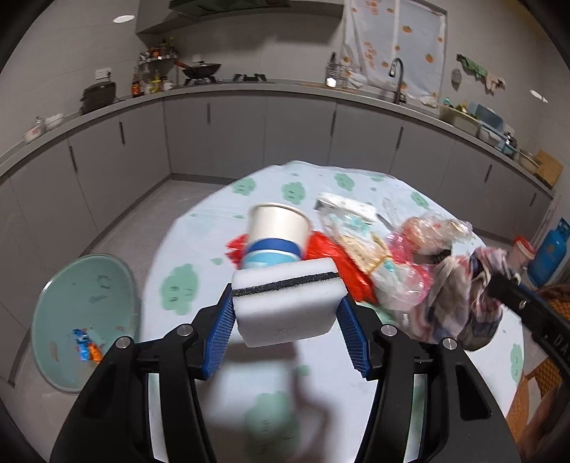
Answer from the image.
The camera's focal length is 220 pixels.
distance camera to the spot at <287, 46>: 1312 millimetres
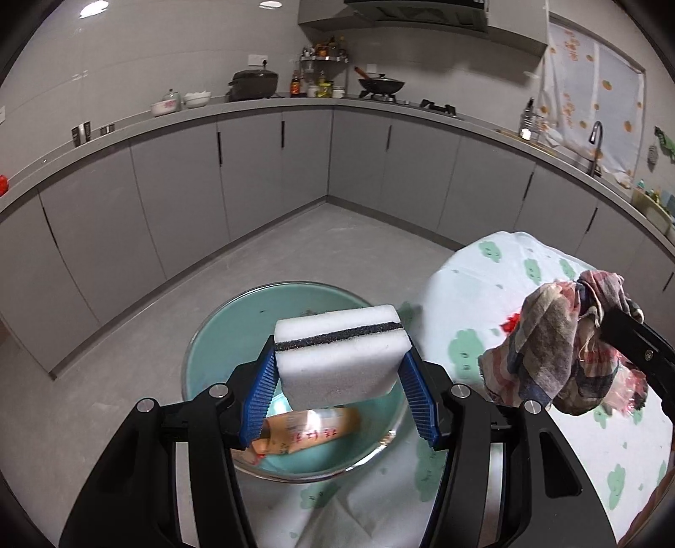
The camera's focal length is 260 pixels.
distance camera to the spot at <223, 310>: 266 millimetres
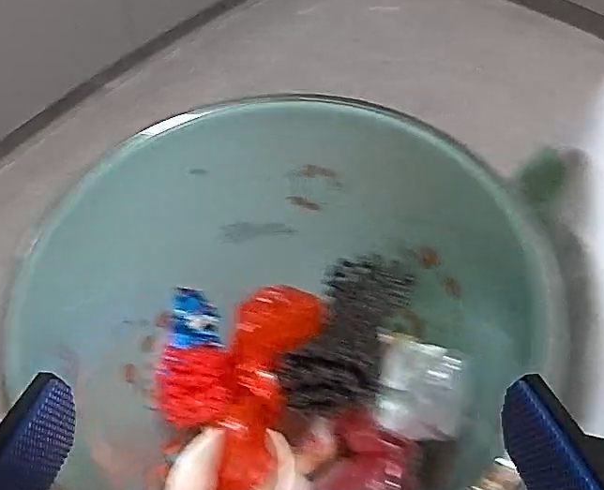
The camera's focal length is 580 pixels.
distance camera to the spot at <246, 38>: 1398 millimetres
